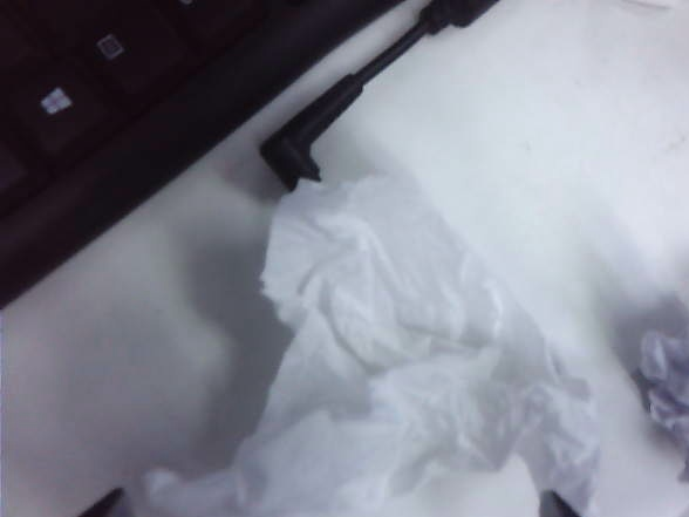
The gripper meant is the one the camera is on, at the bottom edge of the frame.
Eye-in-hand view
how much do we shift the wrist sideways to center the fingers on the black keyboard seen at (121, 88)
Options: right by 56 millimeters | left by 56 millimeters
left by 56 millimeters
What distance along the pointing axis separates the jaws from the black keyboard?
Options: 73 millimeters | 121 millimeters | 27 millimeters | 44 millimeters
73 millimeters
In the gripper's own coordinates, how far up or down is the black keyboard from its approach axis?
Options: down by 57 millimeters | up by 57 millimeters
up by 57 millimeters
